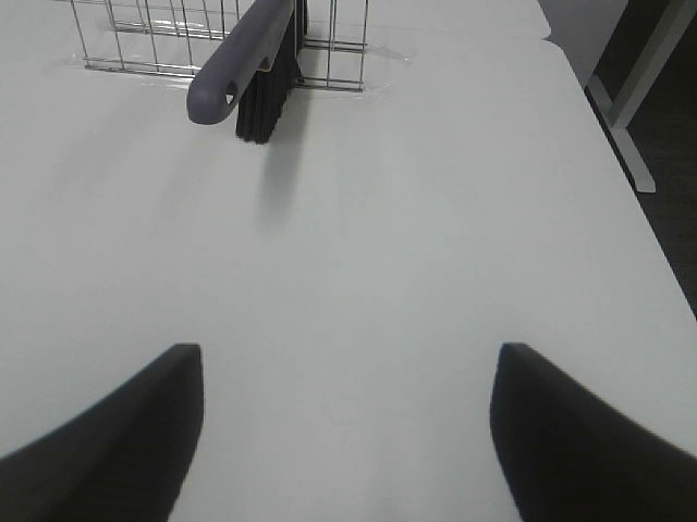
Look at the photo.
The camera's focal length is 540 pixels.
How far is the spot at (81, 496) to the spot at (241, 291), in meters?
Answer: ~0.358 m
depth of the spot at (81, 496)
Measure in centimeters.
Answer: About 6.6 cm from the camera.
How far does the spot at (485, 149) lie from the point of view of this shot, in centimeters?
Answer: Somewhere near 56.0 cm.
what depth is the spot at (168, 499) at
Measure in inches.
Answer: Close to 3.9 in.
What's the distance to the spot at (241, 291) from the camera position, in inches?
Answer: Depth: 16.6 in.
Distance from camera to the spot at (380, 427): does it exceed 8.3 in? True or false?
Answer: True
